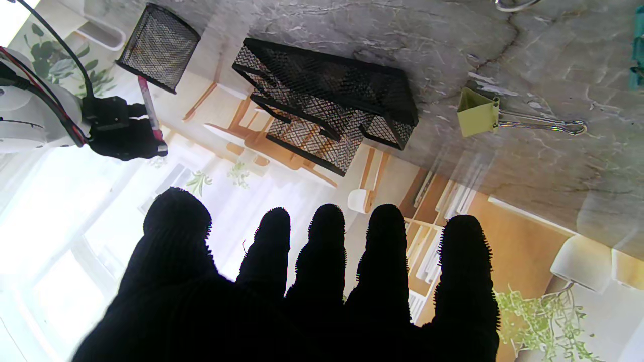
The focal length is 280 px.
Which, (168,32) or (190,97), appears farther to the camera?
(190,97)

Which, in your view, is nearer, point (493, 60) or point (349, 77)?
point (493, 60)

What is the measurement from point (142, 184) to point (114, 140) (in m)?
0.375

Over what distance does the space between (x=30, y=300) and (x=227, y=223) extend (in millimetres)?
534

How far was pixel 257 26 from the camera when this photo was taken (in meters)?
0.291

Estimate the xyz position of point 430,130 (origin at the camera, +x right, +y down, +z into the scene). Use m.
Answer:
(0.142, -0.067, 0.336)

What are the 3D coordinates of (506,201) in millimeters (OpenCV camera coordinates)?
(336, 29, 480)

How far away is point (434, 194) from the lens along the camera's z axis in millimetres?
524

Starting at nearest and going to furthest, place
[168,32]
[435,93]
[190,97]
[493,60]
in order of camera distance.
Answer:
1. [493,60]
2. [435,93]
3. [168,32]
4. [190,97]

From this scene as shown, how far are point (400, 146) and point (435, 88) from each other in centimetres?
7.7

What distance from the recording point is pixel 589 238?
1.436ft

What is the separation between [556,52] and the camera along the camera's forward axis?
0.466ft

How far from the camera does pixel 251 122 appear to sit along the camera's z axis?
0.694 meters

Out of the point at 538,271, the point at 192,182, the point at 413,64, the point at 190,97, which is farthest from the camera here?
the point at 190,97

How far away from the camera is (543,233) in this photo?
1.526 ft

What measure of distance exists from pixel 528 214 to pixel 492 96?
0.377m

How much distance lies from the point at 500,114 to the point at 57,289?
92.8cm

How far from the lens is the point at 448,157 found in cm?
40.1

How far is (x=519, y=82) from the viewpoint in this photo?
0.178 meters

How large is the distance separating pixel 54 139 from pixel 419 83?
0.419 m

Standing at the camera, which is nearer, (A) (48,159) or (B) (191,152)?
(B) (191,152)

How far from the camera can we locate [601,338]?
1.349 feet

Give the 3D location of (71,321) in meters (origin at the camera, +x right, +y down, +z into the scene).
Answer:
(-0.545, 0.306, 0.605)
